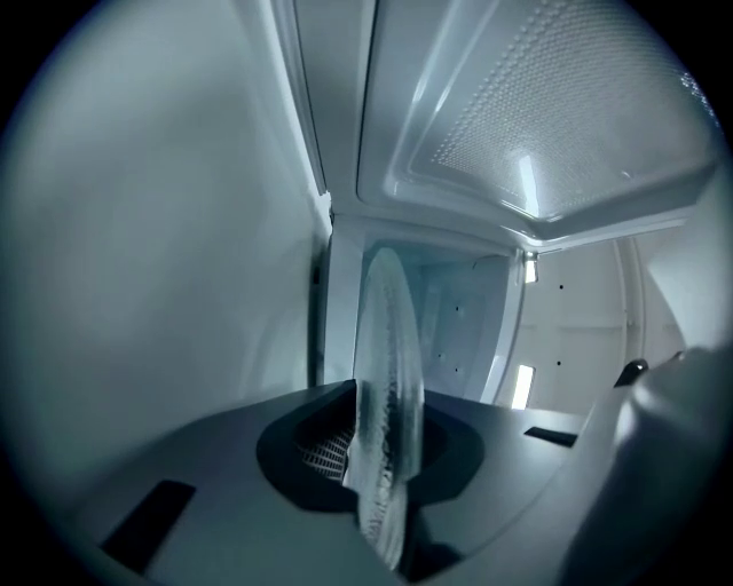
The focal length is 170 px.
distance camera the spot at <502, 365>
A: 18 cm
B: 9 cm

A

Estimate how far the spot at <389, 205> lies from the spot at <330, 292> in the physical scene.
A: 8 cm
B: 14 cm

A

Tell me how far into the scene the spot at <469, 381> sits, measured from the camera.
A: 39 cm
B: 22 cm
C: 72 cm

B

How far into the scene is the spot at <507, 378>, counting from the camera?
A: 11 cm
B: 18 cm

B

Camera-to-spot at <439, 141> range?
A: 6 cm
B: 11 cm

A

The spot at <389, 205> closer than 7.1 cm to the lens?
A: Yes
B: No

B

